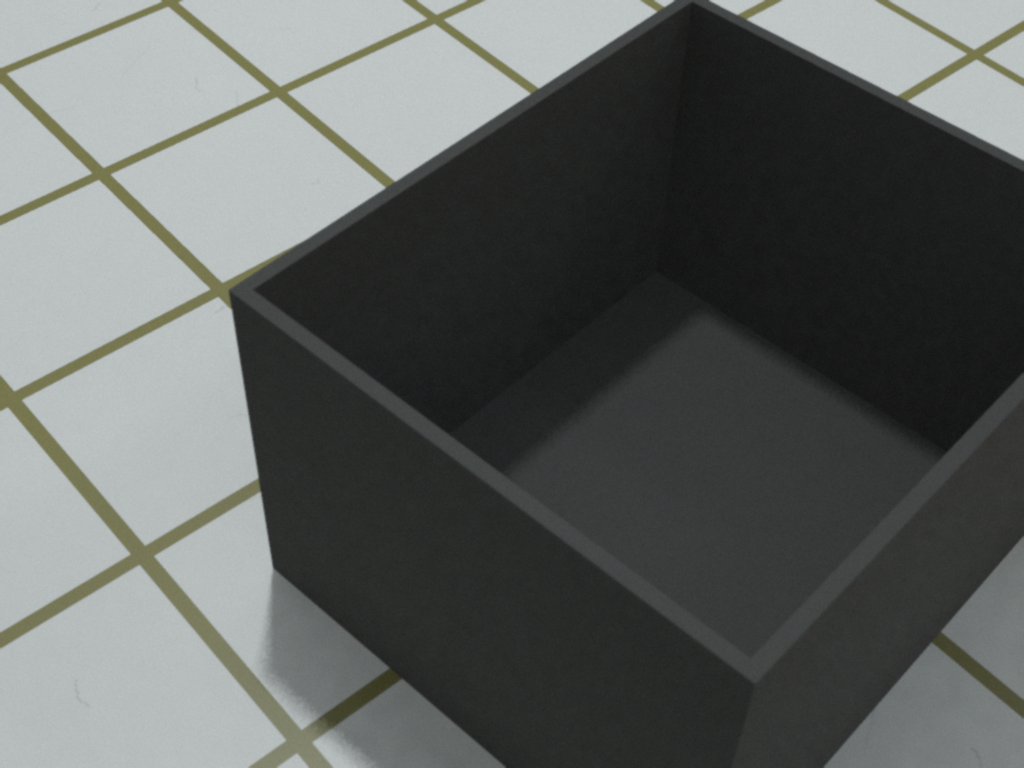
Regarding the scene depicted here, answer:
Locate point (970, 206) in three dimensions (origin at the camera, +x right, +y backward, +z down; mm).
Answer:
(87, -284, -34)

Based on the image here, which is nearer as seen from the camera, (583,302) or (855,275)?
(855,275)

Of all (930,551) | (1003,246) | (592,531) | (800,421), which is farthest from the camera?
(800,421)

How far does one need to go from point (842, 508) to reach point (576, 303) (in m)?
0.074

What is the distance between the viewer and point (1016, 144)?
401 mm

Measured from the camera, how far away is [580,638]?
0.742 feet

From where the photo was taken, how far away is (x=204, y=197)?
0.378 meters

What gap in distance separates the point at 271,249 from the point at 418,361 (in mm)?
84

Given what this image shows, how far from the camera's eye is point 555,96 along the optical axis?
11.19 inches

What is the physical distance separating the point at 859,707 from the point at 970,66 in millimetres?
223

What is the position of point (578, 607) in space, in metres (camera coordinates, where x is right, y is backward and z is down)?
(0.010, -0.221, 0.033)

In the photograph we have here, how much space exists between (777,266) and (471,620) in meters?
0.122

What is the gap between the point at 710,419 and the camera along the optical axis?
1.079ft

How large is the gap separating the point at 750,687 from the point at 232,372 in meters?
0.174

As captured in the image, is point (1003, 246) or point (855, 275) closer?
point (1003, 246)

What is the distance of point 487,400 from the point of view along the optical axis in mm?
329

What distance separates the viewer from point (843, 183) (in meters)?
0.303

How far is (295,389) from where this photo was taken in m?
0.248

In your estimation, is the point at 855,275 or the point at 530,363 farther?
the point at 530,363

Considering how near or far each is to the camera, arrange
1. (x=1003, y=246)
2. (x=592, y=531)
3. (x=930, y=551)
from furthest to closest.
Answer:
(x=592, y=531) > (x=1003, y=246) > (x=930, y=551)

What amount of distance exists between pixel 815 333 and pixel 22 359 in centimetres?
17.8

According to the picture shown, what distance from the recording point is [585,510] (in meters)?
0.311

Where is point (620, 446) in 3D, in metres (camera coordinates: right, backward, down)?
(0.023, -0.323, 0.013)
